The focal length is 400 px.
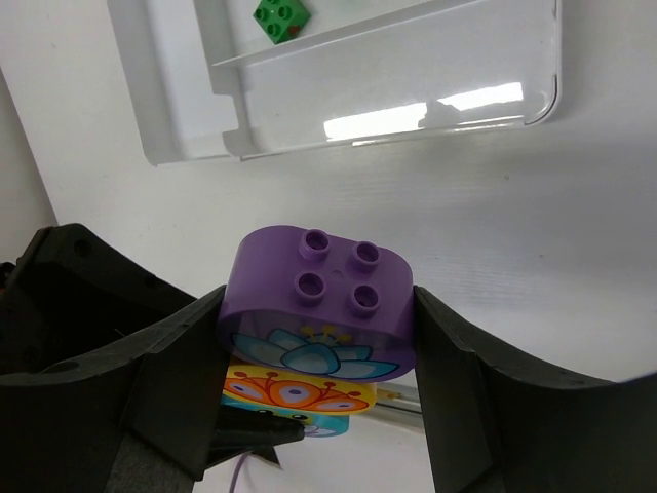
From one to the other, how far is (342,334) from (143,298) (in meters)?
0.105

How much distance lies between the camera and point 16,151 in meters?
0.609

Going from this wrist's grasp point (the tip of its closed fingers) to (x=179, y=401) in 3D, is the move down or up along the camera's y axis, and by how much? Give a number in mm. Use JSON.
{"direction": "down", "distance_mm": 18}

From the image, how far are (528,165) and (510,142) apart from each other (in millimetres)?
20

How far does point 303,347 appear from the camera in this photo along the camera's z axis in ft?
0.395

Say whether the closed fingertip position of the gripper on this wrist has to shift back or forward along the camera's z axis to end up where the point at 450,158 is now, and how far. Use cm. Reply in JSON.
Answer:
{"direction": "forward", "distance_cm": 15.3}

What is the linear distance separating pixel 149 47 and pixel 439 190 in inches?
12.96

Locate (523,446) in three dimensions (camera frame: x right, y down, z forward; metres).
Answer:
(0.028, 0.031, 0.060)

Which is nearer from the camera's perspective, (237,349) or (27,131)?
(237,349)

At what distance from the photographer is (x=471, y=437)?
0.260 feet

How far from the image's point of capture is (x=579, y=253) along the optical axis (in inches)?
10.95

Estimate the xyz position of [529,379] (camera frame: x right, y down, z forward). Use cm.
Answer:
(3.1, 2.2, 6.5)

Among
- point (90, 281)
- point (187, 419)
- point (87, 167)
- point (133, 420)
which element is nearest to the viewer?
point (133, 420)

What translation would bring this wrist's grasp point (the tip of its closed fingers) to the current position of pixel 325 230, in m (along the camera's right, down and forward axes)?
(-0.005, -0.031, 0.232)

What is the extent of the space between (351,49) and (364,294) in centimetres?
25.4

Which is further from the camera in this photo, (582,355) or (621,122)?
(582,355)

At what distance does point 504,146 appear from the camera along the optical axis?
281 millimetres

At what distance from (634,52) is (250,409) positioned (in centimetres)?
28.2

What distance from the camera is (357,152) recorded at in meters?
0.338

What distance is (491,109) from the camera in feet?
0.903

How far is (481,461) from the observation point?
7.4cm

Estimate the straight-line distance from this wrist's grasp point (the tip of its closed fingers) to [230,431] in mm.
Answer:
72

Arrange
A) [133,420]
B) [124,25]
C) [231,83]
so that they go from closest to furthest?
[133,420] < [231,83] < [124,25]

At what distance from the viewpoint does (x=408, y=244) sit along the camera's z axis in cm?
34.3

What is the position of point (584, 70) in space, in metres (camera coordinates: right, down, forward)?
(0.152, -0.106, 0.244)

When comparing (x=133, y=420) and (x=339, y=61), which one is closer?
(x=133, y=420)

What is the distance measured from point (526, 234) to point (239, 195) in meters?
0.276
